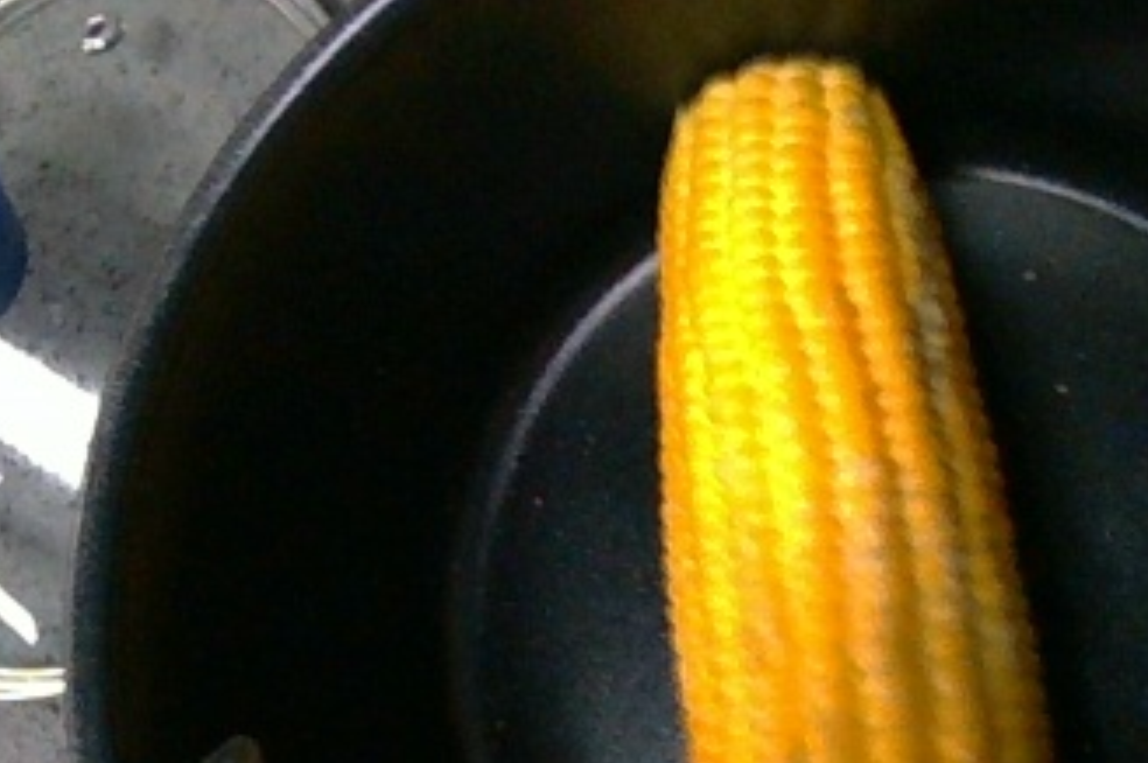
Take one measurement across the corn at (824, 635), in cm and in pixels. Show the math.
Actual size ≈ 4.6 cm
Edges: (675, 657), (1022, 607)
Size in pixels = sqrt((1022 - 675)^2 + (657 - 607)^2) = 351 px
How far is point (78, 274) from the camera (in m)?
0.309
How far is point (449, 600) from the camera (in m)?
0.244
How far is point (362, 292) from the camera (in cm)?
20.9
